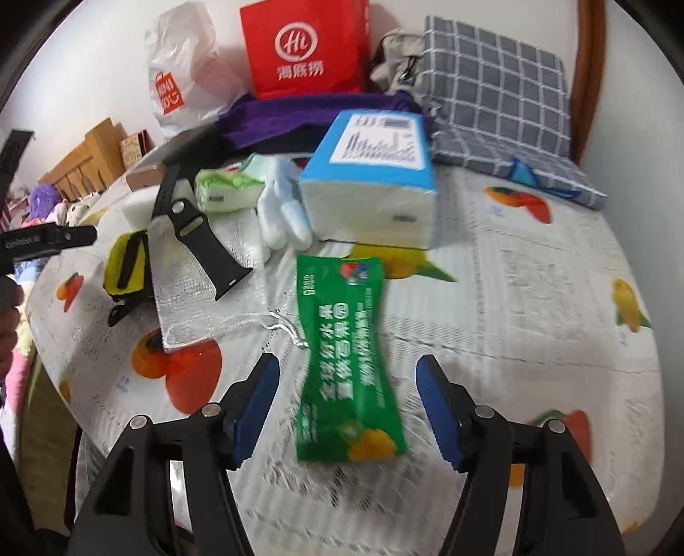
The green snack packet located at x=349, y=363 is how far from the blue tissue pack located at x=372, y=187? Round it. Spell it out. Ten centimetres.
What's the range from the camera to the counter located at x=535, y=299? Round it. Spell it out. Fifteen centimetres.
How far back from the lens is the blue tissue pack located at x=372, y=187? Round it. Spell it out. Sixteen centimetres.
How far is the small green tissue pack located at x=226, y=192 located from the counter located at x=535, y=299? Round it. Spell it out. Twenty-five centimetres.
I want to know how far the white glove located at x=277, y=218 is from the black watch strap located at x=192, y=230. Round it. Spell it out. Seven centimetres.
